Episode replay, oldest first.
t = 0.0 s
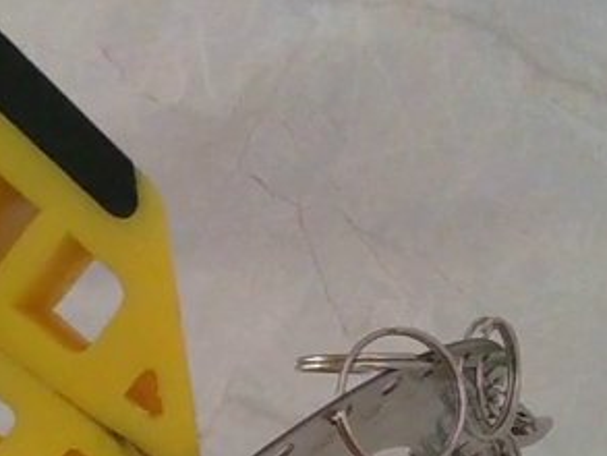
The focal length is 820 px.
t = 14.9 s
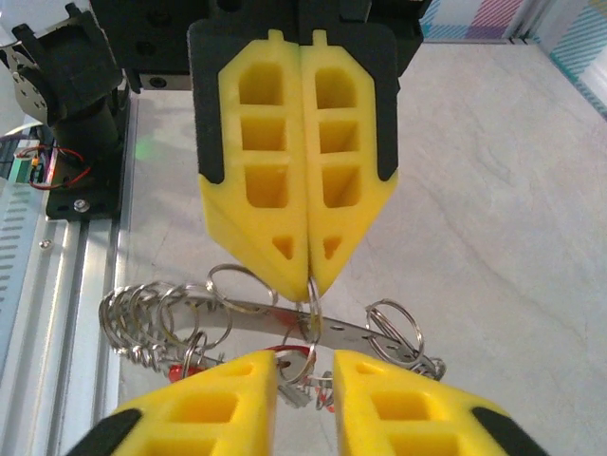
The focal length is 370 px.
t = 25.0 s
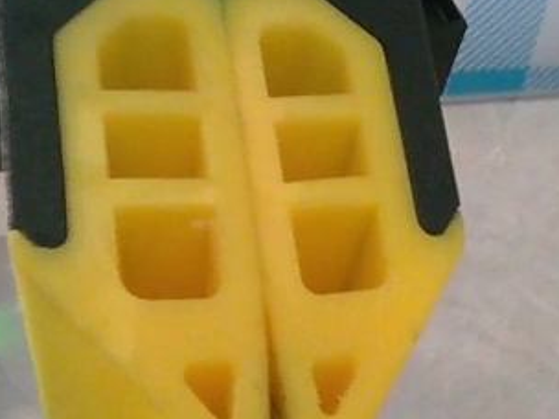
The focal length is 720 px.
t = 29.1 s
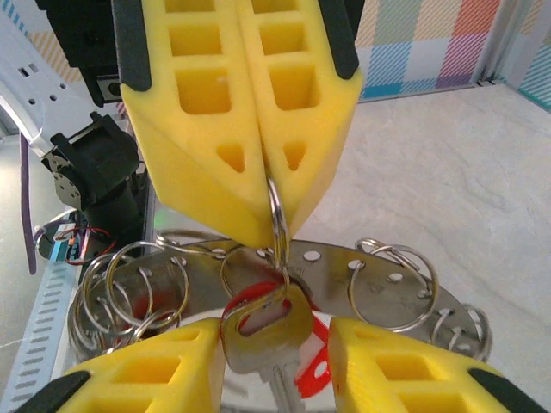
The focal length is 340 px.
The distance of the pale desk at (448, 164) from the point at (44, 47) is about 68.0 centimetres.
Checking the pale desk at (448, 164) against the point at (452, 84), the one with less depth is the pale desk at (448, 164).
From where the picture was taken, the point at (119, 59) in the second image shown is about 11.1 centimetres away.
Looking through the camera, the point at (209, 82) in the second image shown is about 8.4 centimetres away.
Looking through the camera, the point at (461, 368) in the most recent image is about 6.3 centimetres away.
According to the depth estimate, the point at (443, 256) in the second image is 40.7 centimetres from the camera.
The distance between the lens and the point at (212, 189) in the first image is 34.6 centimetres.
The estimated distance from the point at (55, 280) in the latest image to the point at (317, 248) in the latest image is 40.0 centimetres.
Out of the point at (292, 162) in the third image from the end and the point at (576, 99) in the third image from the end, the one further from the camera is the point at (576, 99) in the third image from the end.
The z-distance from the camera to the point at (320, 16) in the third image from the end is 9.0 centimetres.
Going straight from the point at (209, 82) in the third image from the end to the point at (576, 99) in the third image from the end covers 73.8 centimetres.
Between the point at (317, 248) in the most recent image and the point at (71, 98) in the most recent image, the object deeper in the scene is the point at (71, 98) in the most recent image.
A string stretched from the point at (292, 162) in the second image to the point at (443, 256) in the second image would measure 35.8 centimetres.
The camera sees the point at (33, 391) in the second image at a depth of 29.1 centimetres.
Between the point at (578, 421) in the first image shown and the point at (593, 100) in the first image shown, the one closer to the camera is the point at (578, 421) in the first image shown.
